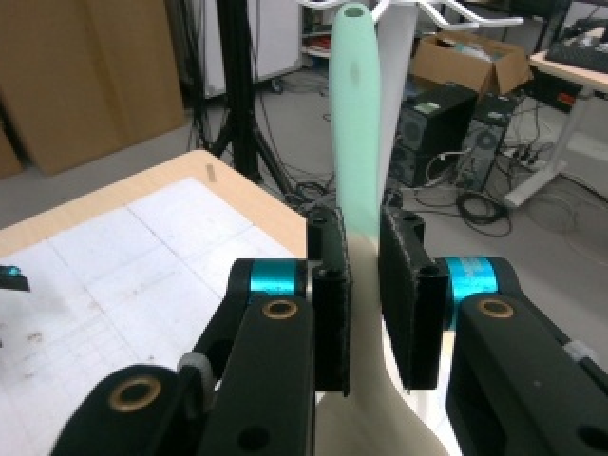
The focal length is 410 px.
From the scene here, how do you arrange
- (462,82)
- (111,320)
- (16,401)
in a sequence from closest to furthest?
(16,401)
(111,320)
(462,82)

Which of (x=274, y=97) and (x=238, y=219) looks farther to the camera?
(x=274, y=97)

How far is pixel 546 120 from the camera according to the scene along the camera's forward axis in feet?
7.786

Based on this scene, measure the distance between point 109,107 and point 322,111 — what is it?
112.3 cm

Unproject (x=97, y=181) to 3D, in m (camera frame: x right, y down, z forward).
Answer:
(-0.900, -0.204, 1.831)

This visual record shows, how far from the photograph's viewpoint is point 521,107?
8.160ft

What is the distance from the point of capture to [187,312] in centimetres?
56.0

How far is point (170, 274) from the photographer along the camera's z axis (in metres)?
0.611

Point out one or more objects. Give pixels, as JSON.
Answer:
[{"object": "handle", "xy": [356, 122]}, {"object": "hooks", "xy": [449, 10]}]

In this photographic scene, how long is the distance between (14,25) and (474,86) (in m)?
2.152

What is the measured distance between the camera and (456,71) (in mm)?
2350

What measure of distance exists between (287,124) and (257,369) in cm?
230.5

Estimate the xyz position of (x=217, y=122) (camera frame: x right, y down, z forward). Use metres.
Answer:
(-0.471, -0.577, 2.271)

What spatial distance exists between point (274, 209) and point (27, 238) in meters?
0.407

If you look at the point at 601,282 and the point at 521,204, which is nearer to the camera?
the point at 601,282

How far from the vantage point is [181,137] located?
213.0 cm

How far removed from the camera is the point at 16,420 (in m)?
0.453

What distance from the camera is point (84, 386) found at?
18.98 inches
